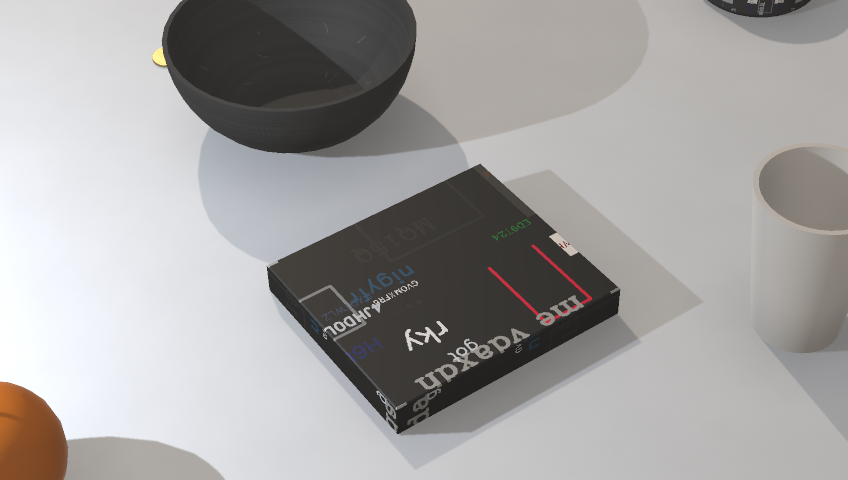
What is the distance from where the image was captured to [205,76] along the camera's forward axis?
3.265 ft

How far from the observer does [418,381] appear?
81.0cm

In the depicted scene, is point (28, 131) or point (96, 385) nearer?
point (96, 385)

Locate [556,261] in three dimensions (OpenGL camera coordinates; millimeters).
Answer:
(73, -12, -872)

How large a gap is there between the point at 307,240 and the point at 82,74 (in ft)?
0.733

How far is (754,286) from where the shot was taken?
0.838 m

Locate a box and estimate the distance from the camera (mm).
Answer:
(441,295), 854 mm

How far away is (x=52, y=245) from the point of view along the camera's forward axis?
3.013 ft

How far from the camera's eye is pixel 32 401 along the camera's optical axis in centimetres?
75.5

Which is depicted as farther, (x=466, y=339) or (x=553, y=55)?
(x=553, y=55)

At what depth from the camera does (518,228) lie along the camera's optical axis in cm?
89.1

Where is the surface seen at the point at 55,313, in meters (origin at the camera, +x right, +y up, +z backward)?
(-0.204, -0.041, -0.879)

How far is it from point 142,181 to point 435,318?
8.84 inches

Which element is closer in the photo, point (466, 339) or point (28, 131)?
point (466, 339)

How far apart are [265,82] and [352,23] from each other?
0.068 metres

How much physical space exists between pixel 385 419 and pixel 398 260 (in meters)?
0.100

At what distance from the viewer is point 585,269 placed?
2.844 ft

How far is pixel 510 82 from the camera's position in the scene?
1021 millimetres
